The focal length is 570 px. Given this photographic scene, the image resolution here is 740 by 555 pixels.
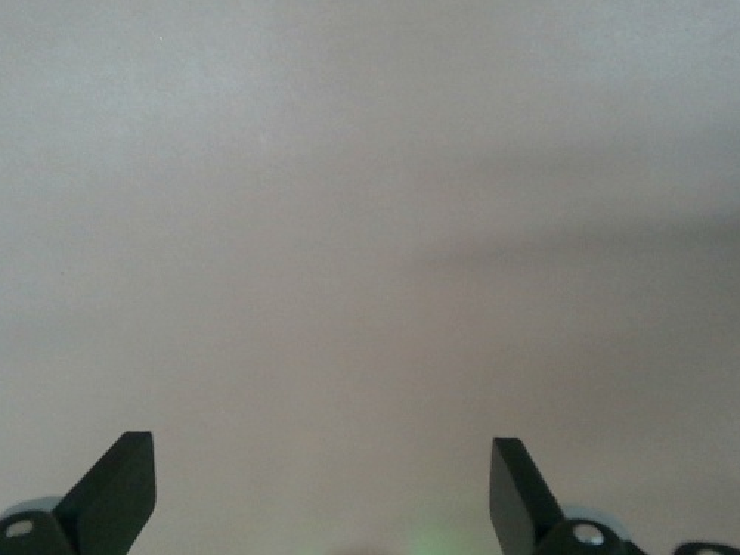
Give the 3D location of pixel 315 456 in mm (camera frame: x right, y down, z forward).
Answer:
(-64, 208, 673)

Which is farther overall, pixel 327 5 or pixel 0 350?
pixel 0 350

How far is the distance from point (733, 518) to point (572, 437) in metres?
0.229

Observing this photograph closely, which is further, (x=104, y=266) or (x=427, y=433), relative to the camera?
(x=427, y=433)

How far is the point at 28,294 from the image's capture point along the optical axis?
61.7 centimetres

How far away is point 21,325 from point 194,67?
34.5 centimetres

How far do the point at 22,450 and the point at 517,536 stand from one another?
0.711 meters

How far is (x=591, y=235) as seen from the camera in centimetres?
60.5

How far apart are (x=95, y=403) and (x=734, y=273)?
28.44 inches

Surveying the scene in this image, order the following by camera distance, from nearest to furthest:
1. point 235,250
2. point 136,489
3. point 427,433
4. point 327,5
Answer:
point 136,489 → point 327,5 → point 235,250 → point 427,433

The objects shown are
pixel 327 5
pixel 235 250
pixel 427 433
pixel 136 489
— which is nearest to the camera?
pixel 136 489

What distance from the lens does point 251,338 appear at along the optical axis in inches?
24.91

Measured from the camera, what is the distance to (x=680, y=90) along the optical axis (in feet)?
1.856

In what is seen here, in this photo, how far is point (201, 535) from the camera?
0.701 meters

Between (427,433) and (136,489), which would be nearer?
(136,489)

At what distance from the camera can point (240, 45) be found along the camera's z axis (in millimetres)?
550

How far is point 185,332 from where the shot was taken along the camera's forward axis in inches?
24.81

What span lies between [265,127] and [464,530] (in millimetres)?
523

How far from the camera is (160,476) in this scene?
0.678 m

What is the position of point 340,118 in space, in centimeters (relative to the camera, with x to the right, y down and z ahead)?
(-3.0, -16.0, 57.0)

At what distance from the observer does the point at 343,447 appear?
67.0 centimetres

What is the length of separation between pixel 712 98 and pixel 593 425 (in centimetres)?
37.3

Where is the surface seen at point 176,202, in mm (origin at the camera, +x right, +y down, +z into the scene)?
(-203, -78, 591)
